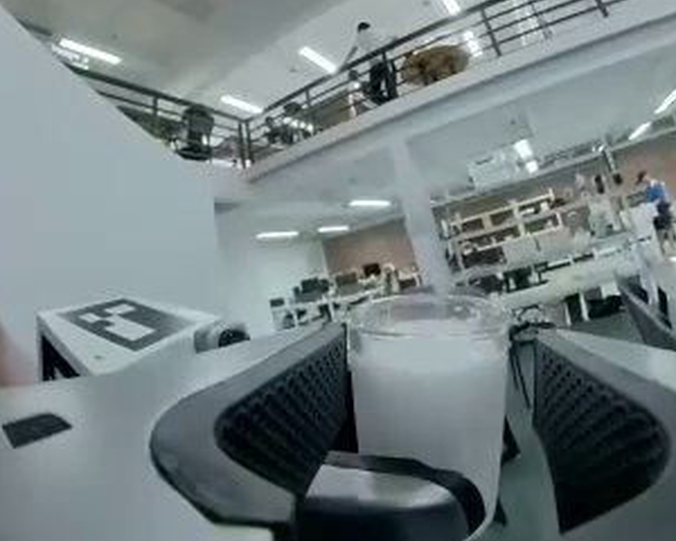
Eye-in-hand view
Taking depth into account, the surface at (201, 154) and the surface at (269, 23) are 2.32 m apart.
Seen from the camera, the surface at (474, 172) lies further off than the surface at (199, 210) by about 0.48 m.
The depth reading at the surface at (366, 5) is 4.81 m.
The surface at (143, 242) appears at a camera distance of 2.11 m.
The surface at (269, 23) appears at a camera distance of 4.55 m.
